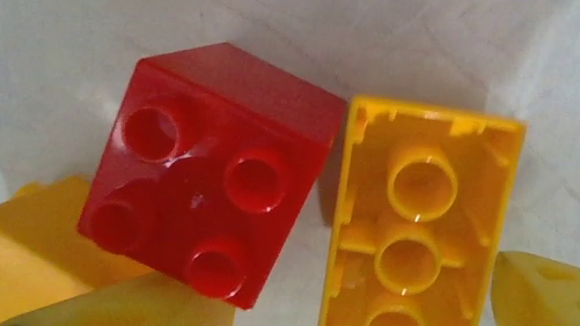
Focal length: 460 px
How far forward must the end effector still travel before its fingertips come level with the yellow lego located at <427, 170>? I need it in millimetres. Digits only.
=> 9
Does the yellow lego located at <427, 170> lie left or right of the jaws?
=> right
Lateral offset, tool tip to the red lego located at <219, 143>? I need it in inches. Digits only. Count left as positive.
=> +0.8
